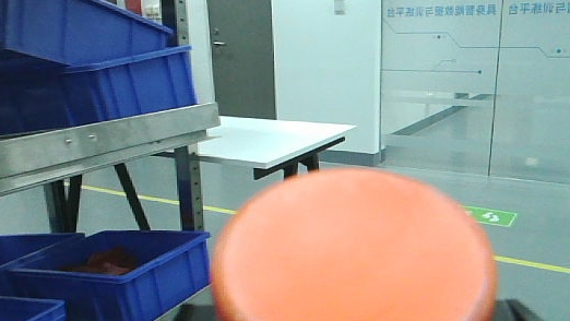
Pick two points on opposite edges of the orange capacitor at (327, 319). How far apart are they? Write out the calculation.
Actual size: about 3.7 cm
Endpoints: (220, 319), (490, 319)
Size in the image = 490 - 220 = 270 px
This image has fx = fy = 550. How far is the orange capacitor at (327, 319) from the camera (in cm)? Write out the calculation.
Distance from the camera = focal length * actual size / size in the image = 550 * 3.7 / 270 = 7.5 cm
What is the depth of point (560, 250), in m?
2.812
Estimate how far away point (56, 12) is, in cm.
101.5
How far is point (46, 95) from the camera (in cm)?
109.5
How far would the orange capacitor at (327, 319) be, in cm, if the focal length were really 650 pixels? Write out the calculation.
Distance from the camera = focal length * actual size / size in the image = 650 * 3.7 / 270 = 8.9 cm
